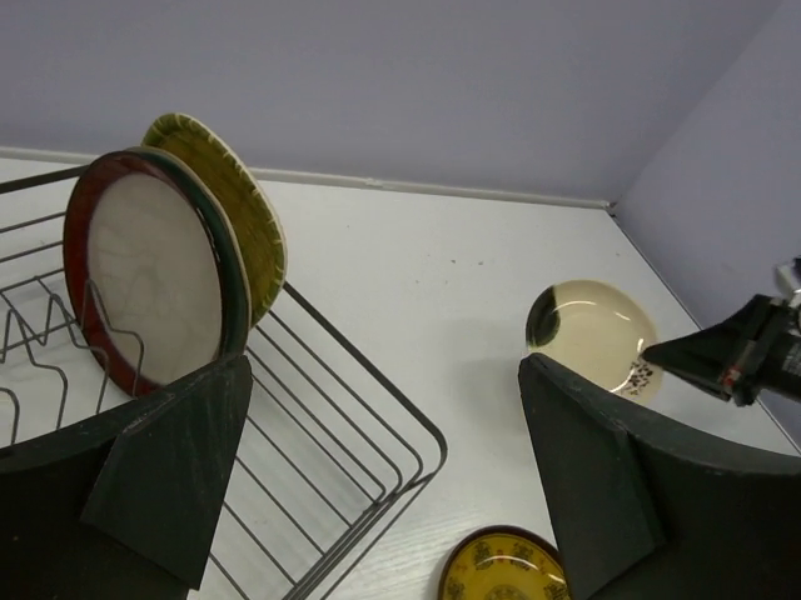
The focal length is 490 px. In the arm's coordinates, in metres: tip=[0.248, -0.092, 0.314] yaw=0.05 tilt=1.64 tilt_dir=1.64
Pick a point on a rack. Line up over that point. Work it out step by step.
Rack: pixel (338, 453)
Spot straight below the gripper: (264, 597)
Offset right in the picture ≈ 0.045 m
Offset up in the picture ≈ 0.123 m
Picture right, in the arm's axes = (cos(yaw), sin(yaw)) = (cos(0.05), sin(0.05)) = (0.999, 0.050)
Picture up, in the arm's axes = (-sin(yaw), cos(yaw)) = (-0.050, 0.999)
Move = offset right × picture right + offset up × picture up = 0.045 × (0.999, 0.050) + 0.123 × (-0.050, 0.999) = (0.039, 0.125) m
Target = tip + move = (0.248, -0.092) + (0.039, 0.125) = (0.287, 0.033) m
Length of the move = √(0.039² + 0.125²) = 0.131 m
Already lined up (within 0.02 m)? 0.131 ≥ 0.02, so no
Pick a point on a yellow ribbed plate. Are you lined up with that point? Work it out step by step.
Yellow ribbed plate: pixel (179, 134)
Spot straight below the gripper: (264, 597)
Offset right in the picture ≈ -0.134 m
Offset up in the picture ≈ 0.251 m
Picture right, in the arm's axes = (cos(yaw), sin(yaw)) = (cos(0.05), sin(0.05)) = (0.999, 0.050)
Picture up, in the arm's axes = (-sin(yaw), cos(yaw)) = (-0.050, 0.999)
Move = offset right × picture right + offset up × picture up = -0.134 × (0.999, 0.050) + 0.251 × (-0.050, 0.999) = (-0.146, 0.244) m
Target = tip + move = (0.248, -0.092) + (-0.146, 0.244) = (0.102, 0.152) m
Length of the move = √((-0.146)² + 0.244²) = 0.284 m
Lined up (within 0.02 m)? 0.284 ≥ 0.02, so no
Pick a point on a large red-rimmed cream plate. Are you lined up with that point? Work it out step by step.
Large red-rimmed cream plate: pixel (163, 309)
Spot straight below the gripper: (264, 597)
Offset right in the picture ≈ -0.124 m
Offset up in the picture ≈ 0.178 m
Picture right, in the arm's axes = (cos(yaw), sin(yaw)) = (cos(0.05), sin(0.05)) = (0.999, 0.050)
Picture up, in the arm's axes = (-sin(yaw), cos(yaw)) = (-0.050, 0.999)
Move = offset right × picture right + offset up × picture up = -0.124 × (0.999, 0.050) + 0.178 × (-0.050, 0.999) = (-0.133, 0.172) m
Target = tip + move = (0.248, -0.092) + (-0.133, 0.172) = (0.115, 0.080) m
Length of the move = √((-0.133)² + 0.172²) = 0.217 m
Lined up (within 0.02 m)? 0.217 ≥ 0.02, so no
